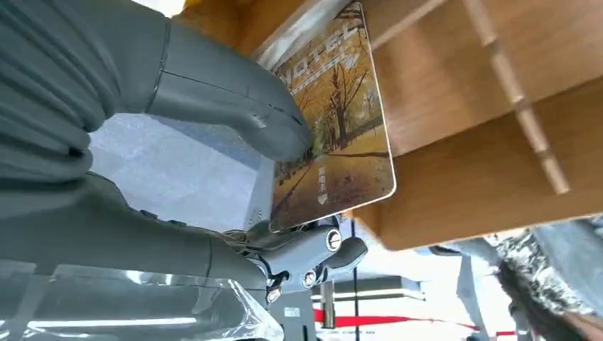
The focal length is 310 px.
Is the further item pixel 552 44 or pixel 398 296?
pixel 398 296

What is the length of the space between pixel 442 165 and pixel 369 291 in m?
4.423

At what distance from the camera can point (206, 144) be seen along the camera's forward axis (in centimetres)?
162.3

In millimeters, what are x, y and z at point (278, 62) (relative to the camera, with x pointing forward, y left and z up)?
(151, 12, 54)

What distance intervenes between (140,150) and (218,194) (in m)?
0.610

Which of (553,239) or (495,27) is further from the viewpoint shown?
(553,239)

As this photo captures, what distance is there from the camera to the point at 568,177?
0.134 meters

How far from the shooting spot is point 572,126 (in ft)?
0.462

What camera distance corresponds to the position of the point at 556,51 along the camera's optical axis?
0.138 m

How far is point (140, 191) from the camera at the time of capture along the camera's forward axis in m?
2.128

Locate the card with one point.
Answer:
(334, 121)

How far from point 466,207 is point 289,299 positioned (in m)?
0.949

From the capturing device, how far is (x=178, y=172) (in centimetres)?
189.2

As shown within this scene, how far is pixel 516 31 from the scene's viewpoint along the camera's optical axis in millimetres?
135

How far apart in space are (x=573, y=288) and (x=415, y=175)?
66.0 cm

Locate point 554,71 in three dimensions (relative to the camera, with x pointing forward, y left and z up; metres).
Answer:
(0.144, -0.119, 0.048)

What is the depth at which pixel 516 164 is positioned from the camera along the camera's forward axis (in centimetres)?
15.0
